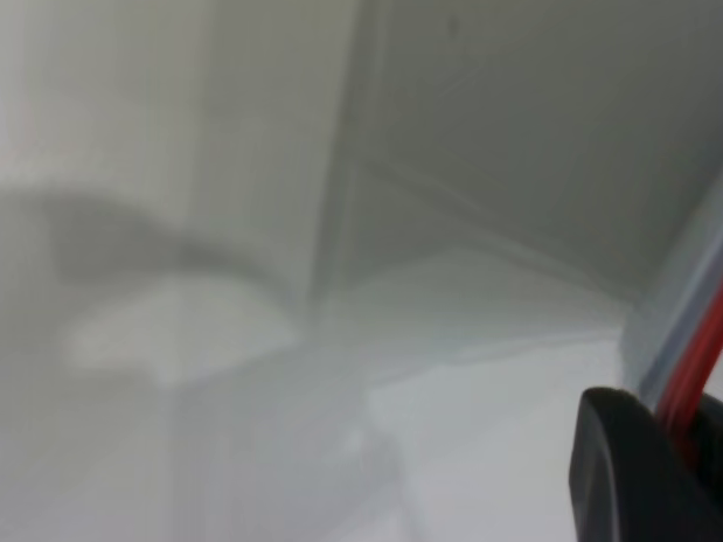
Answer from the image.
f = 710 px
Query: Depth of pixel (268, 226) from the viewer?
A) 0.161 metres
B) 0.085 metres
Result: A) 0.161 metres
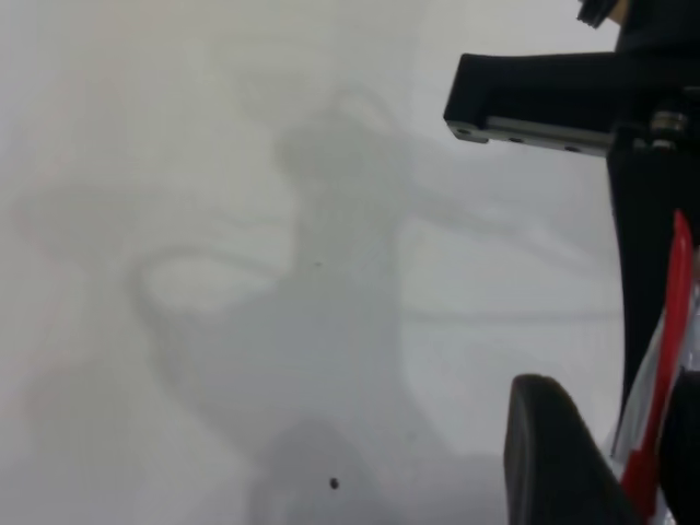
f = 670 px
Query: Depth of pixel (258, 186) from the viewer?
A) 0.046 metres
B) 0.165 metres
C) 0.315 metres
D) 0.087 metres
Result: C) 0.315 metres
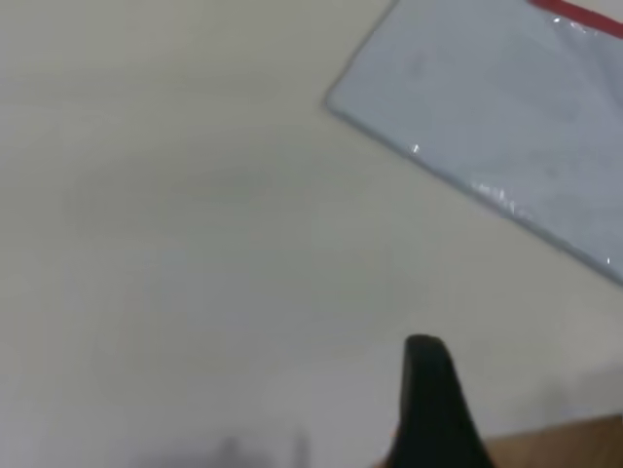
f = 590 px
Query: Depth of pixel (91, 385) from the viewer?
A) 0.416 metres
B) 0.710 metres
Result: A) 0.416 metres
